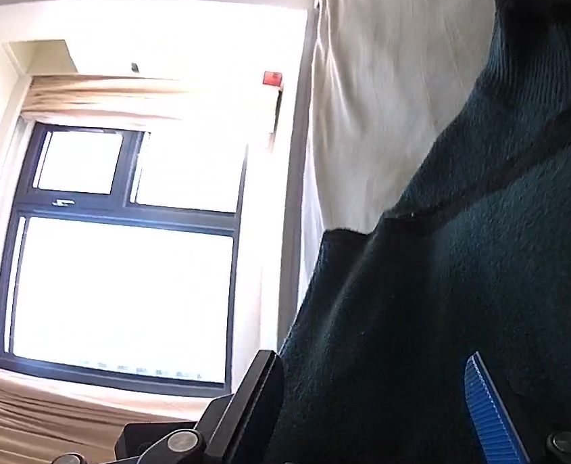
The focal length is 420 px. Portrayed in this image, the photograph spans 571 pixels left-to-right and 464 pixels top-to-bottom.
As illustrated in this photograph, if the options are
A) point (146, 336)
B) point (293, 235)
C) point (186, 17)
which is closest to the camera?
point (293, 235)

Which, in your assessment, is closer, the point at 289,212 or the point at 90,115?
the point at 289,212

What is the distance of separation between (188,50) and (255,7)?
508 mm

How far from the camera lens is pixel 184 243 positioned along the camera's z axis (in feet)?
7.899

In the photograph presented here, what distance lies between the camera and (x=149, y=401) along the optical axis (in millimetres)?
2000

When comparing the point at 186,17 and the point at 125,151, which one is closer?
the point at 186,17

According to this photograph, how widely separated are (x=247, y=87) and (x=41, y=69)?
140.3 cm

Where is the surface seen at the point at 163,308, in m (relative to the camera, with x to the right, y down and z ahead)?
(-0.717, 0.427, 2.304)

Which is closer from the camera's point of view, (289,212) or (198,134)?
(289,212)

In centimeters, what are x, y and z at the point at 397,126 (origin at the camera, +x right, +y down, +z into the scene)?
(10.4, -10.2, 37.8)

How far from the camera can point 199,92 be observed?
2.388m

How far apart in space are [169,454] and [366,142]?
0.435 meters

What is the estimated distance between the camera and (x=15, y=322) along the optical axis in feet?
7.036

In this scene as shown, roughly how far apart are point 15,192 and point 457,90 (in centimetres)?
282.5

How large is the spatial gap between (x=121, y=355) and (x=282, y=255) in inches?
52.87

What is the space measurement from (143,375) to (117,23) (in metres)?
1.895

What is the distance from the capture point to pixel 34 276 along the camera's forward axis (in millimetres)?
2228

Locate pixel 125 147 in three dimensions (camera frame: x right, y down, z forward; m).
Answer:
(-1.031, -0.530, 2.472)

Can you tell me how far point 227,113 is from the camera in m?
2.439

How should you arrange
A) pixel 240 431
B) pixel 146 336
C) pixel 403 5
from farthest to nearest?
pixel 146 336 → pixel 403 5 → pixel 240 431

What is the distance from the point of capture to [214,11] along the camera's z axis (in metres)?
1.796

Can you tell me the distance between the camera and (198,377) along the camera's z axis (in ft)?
7.363

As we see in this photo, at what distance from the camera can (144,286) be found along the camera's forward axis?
2.322m
